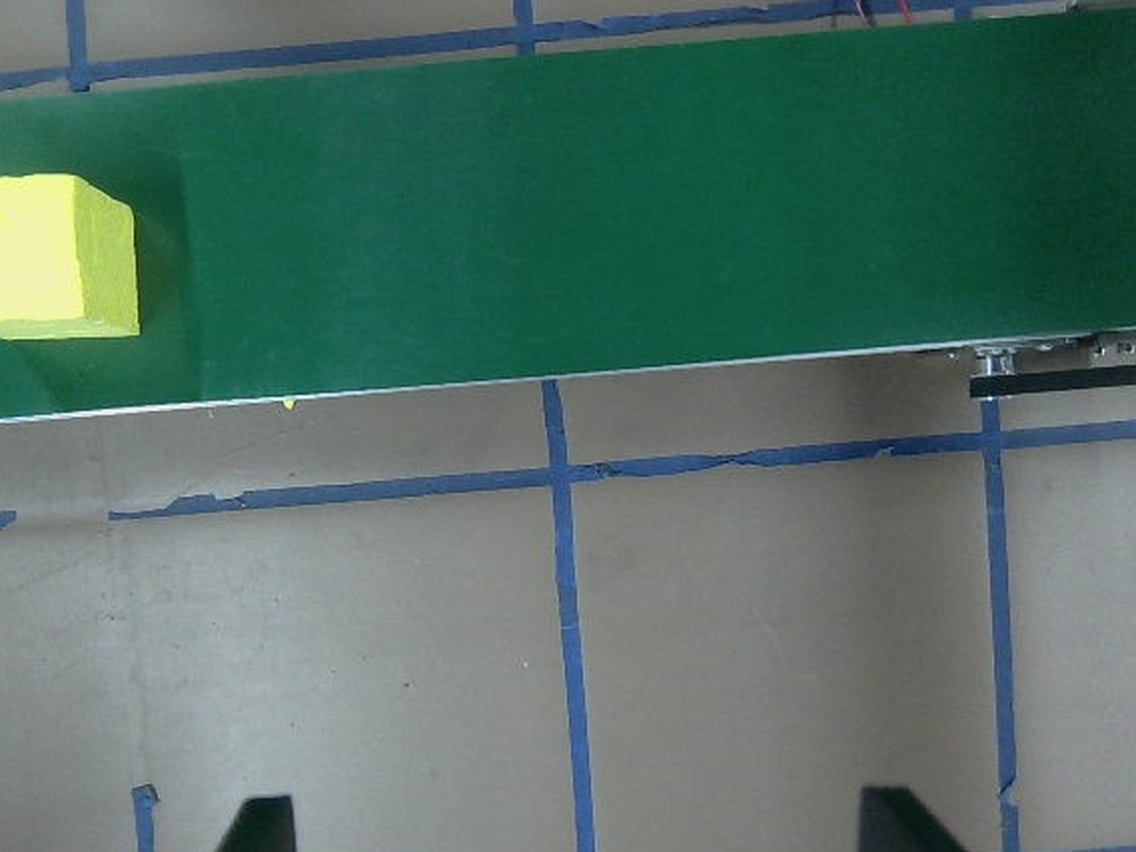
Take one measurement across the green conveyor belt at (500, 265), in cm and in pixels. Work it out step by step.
Physical size: about 14.9 cm
Edges: (484, 60), (509, 378)
Size in pixels = sqrt((509 - 484)^2 + (378 - 60)^2) = 319 px
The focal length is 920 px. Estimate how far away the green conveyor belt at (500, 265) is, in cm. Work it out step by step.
Distance from the camera = focal length * physical size / size in pixels = 920 * 14.9 / 319 = 43.0 cm
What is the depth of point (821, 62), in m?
0.431
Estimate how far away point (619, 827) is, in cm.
52.3
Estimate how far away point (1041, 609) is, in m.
0.516
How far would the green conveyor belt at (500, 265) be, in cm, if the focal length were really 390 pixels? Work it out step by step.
Distance from the camera = focal length * physical size / size in pixels = 390 * 14.9 / 319 = 18.2 cm
